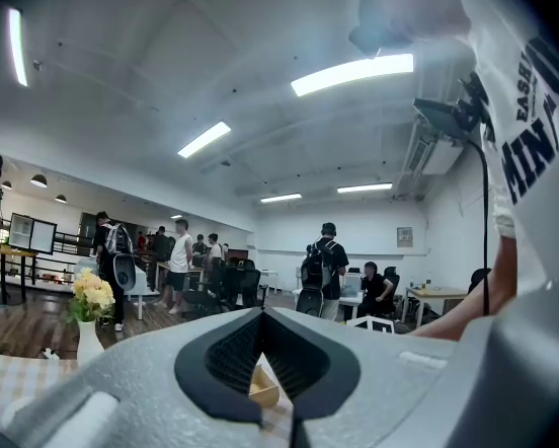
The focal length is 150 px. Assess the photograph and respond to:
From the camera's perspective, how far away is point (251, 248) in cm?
566.5

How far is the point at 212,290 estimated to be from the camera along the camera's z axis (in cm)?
232.2

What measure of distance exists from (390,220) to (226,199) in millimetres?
4968

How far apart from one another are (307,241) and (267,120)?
3541 mm

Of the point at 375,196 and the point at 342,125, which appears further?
the point at 375,196

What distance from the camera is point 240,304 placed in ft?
6.26

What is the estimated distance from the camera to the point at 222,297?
7.551 feet

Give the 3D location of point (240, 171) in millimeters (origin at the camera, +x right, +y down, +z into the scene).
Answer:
(-1047, -1441, 4016)

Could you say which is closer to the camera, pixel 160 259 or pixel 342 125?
pixel 342 125

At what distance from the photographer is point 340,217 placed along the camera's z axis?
458.1 cm

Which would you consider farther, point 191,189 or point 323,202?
point 323,202

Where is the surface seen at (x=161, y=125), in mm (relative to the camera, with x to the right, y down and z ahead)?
(-2374, -2110, 2361)

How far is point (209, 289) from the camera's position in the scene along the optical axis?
2354 millimetres

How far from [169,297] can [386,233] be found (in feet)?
18.29

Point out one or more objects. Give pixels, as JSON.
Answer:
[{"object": "wooden holder", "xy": [263, 384]}]

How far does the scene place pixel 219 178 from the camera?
170.87 inches

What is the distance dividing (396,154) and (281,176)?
2.84 meters

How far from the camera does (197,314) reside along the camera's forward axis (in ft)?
7.04
